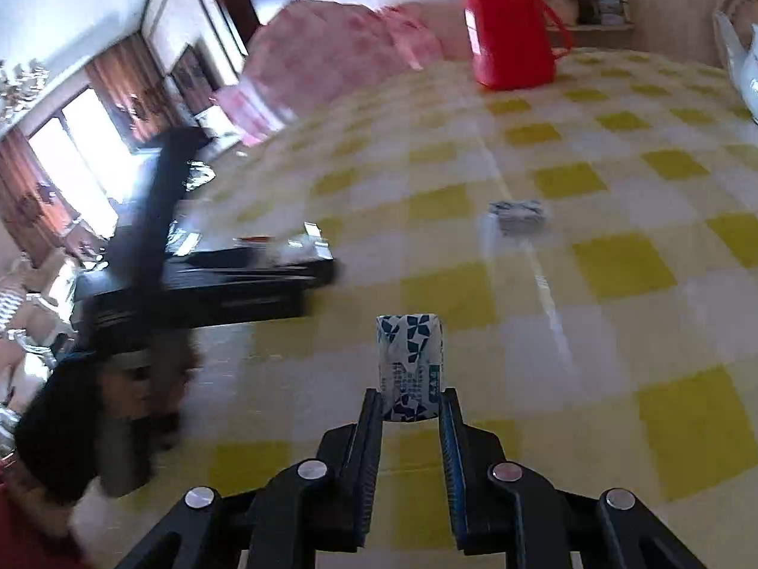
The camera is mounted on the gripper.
> For this image, determine the depth of the blue-and-white candy at (410, 368). (Unit: millimeters)
That's 127 millimetres.
> How long is the blue-and-white candy at (410, 368) at its longest point, in millimeters?
37 millimetres, roughly.
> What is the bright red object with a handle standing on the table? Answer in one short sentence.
It is a red pitcher or jug.
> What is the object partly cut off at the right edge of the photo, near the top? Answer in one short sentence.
It looks like part of a white teapot, with its spout showing.
> Can I get the width of the blue-and-white candy at (410, 368), in millimeters?
About 23 millimetres.
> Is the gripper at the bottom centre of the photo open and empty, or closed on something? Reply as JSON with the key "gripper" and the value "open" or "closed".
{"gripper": "closed"}
